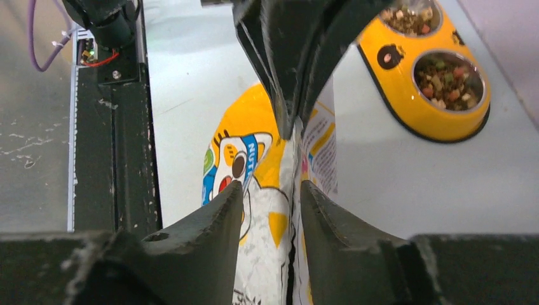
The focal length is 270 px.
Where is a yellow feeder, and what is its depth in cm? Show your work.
Location: (395, 52)
Edges: (398, 31), (466, 138)
Apparent span = √((466 - 398)² + (138 - 31)²) = 127 px
True span ≈ 24.1 cm
Distance = focal length × true span / apparent span = 270 × 24.1 / 127 = 51.2 cm
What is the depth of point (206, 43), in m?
0.542
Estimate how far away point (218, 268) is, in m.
0.084
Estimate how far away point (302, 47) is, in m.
0.114
